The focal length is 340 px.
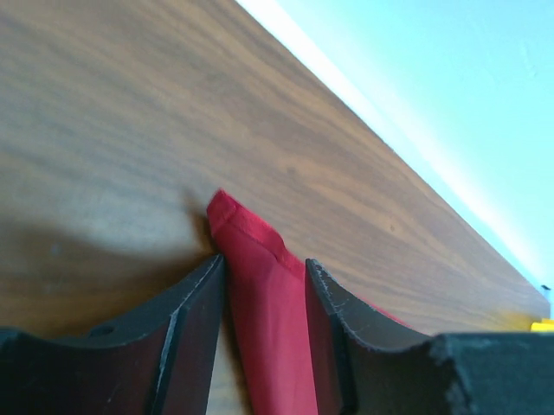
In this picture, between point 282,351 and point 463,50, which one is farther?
point 463,50

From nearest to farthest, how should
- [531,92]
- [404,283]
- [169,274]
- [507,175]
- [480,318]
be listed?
[169,274], [531,92], [404,283], [507,175], [480,318]

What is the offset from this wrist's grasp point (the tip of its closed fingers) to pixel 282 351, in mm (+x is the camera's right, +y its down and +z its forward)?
(8, 47, 21)

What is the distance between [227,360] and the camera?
0.515ft

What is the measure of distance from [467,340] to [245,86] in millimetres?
156

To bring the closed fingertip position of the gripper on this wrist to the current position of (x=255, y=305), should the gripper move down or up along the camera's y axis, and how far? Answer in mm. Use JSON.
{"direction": "down", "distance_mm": 19}

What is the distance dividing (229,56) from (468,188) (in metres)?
0.302

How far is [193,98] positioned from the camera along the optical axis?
5.75 inches

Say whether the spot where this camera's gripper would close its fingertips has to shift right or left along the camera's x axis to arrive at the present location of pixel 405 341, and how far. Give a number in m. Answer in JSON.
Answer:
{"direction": "right", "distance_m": 0.032}

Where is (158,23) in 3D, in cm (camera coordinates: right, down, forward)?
(-5.0, -7.6, 13.6)

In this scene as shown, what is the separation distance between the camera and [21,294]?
10.4cm

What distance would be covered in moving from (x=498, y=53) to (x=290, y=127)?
134 mm

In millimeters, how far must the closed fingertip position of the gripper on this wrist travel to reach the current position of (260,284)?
12

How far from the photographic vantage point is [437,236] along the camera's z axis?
31.7 centimetres

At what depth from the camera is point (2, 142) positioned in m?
0.101

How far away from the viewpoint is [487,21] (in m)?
0.182

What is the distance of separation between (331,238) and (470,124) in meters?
0.159

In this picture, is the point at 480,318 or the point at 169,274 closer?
the point at 169,274

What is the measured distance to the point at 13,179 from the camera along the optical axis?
10.3cm

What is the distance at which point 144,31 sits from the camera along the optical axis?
13.2 cm

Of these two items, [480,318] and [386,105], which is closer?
[386,105]

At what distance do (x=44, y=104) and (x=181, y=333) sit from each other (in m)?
0.087

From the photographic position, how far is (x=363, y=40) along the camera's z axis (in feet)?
0.688

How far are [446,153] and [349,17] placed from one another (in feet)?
0.553

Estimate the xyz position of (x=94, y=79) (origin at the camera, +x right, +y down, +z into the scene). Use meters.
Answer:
(-0.067, -0.047, 0.119)

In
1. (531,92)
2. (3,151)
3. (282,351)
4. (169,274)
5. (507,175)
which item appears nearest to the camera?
(3,151)

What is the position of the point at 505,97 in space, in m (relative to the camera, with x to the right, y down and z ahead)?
(0.155, -0.079, 0.232)
